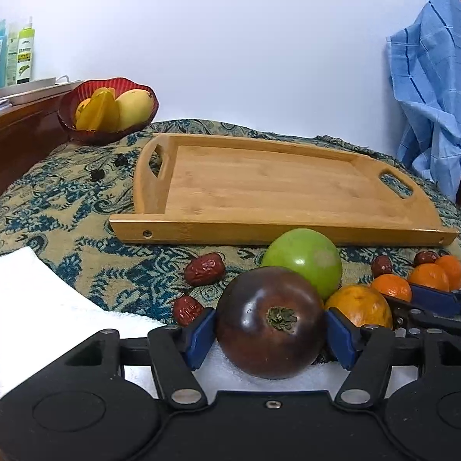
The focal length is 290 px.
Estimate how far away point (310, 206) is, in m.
0.323
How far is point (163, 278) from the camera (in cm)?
20.8
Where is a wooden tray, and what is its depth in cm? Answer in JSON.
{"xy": [217, 188], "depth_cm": 31.6}
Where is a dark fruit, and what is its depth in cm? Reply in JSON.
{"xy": [270, 319], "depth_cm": 13.0}
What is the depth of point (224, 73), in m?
0.670
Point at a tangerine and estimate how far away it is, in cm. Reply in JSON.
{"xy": [427, 274], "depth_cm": 23.2}
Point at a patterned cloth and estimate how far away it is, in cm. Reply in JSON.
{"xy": [54, 209], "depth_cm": 24.6}
